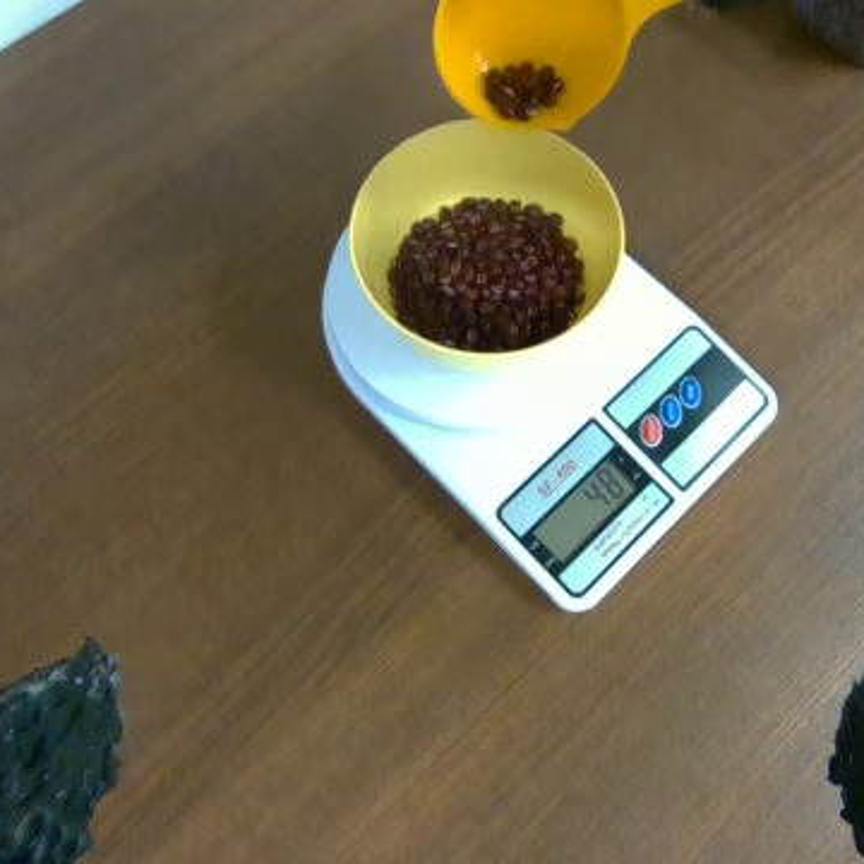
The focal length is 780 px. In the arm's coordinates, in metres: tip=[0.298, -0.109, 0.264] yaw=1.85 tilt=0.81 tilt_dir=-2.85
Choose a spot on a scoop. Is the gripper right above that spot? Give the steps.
Scoop: pixel (541, 39)
Going straight down, the gripper lands at: (497, 719)
Gap right in the image ≈ 0.016 m
Gap up in the image ≈ 0.218 m
Image right, in the arm's axes = (cos(yaw), sin(yaw)) = (cos(1.85), sin(1.85)) = (-0.276, 0.961)
Image up, in the arm's axes = (-sin(yaw), cos(yaw)) = (-0.961, -0.276)
Move = gap right · image right + gap up · image up = 0.016 · (-0.276, 0.961) + 0.218 · (-0.961, -0.276) = (-0.214, -0.045) m
New position = tip + move = (0.298, -0.109) + (-0.214, -0.045) = (0.084, -0.154) m
Distance to move = √((-0.214)² + (-0.045)²) = 0.219 m
Lined up (within 0.02 m)? 0.219 ≥ 0.02, so no
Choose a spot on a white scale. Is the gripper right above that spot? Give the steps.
White scale: pixel (577, 445)
Going straight down, the gripper lands at: (497, 719)
Gap right in the image ≈ 0.038 m
Gap up in the image ≈ 0.123 m
Image right, in the arm's axes = (cos(yaw), sin(yaw)) = (cos(1.85), sin(1.85)) = (-0.276, 0.961)
Image up, in the arm's axes = (-sin(yaw), cos(yaw)) = (-0.961, -0.276)
Move = gap right · image right + gap up · image up = 0.038 · (-0.276, 0.961) + 0.123 · (-0.961, -0.276) = (-0.129, 0.003) m
New position = tip + move = (0.298, -0.109) + (-0.129, 0.003) = (0.169, -0.106) m
Distance to move = √((-0.129)² + 0.003²) = 0.129 m
Lined up (within 0.02 m)? 0.129 ≥ 0.02, so no
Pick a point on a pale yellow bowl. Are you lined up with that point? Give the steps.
Pale yellow bowl: pixel (471, 159)
Going straight down, the gripper lands at: (497, 719)
Gap right in the image ≈ -0.012 m
Gap up in the image ≈ 0.251 m
Image right, in the arm's axes = (cos(yaw), sin(yaw)) = (cos(1.85), sin(1.85)) = (-0.276, 0.961)
Image up, in the arm's axes = (-sin(yaw), cos(yaw)) = (-0.961, -0.276)
Move = gap right · image right + gap up · image up = -0.012 · (-0.276, 0.961) + 0.251 · (-0.961, -0.276) = (-0.238, -0.081) m
New position = tip + move = (0.298, -0.109) + (-0.238, -0.081) = (0.060, -0.190) m
Distance to move = √((-0.238)² + (-0.081)²) = 0.251 m
Lined up (within 0.02 m)? 0.251 ≥ 0.02, so no
